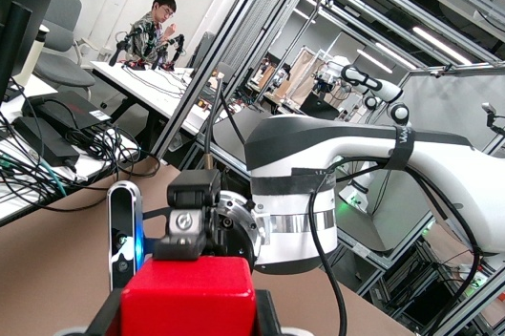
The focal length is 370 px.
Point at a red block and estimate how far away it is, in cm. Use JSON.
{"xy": [187, 312], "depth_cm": 13.4}
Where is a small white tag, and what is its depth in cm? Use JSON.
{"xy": [364, 251], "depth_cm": 204.9}
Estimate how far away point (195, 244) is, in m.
0.177
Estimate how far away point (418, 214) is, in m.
2.112
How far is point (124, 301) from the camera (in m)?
0.135
